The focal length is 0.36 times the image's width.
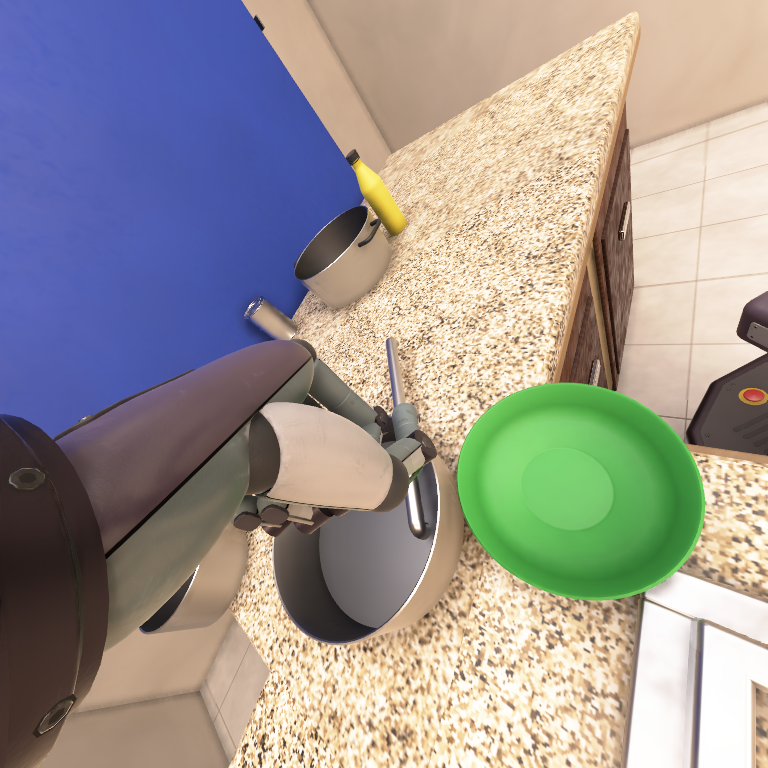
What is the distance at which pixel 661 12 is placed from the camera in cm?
130.3

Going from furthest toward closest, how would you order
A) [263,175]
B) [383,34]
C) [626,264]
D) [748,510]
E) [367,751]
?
1. [383,34]
2. [626,264]
3. [263,175]
4. [367,751]
5. [748,510]

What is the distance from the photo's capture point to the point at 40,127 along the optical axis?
58.7 centimetres

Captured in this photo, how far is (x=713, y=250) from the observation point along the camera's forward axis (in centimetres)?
121.2

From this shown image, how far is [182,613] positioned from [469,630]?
1.428 ft

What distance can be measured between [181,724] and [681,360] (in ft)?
8.440

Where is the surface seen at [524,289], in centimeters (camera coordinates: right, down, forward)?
(23.0, -15.5, 49.8)

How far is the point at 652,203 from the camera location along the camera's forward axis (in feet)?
4.849

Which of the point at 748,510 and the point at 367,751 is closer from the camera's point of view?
the point at 748,510

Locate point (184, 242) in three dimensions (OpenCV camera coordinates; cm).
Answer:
(-50.5, -35.9, 77.0)

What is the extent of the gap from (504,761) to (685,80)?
8.194 feet

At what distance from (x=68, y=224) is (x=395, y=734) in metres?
0.998

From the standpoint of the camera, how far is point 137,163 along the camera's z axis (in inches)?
27.29

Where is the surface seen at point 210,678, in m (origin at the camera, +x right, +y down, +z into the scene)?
(-0.900, 1.528, 1.576)

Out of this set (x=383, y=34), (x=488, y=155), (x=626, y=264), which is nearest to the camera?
(x=488, y=155)

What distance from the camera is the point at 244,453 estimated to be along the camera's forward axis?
72 millimetres

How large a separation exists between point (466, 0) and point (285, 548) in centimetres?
241.9

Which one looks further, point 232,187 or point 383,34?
point 383,34

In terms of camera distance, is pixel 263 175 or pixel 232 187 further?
pixel 263 175

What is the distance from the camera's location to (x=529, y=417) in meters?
0.365

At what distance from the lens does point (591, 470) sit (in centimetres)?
31.6

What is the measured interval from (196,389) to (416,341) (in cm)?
53.2

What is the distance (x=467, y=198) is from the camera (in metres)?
0.744
